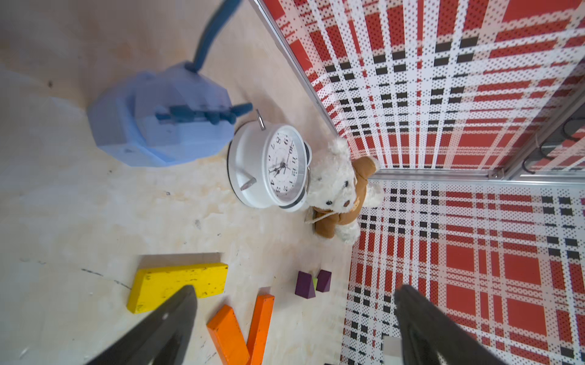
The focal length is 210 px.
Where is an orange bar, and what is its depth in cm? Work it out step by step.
Pixel: (224, 330)
Edges: (214, 342), (241, 332)
Size in the image = √((241 - 214)² + (342 - 332)²) = 29 px
Real size ≈ 3.5 cm
Depth = focal length × real size / size in the image = 210 × 3.5 / 29 = 25.3 cm
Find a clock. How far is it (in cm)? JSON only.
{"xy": [269, 152], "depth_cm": 25.1}
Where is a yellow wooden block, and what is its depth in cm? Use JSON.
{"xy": [157, 283], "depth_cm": 17.4}
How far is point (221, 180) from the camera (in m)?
0.243
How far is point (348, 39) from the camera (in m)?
0.370
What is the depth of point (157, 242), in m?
0.185
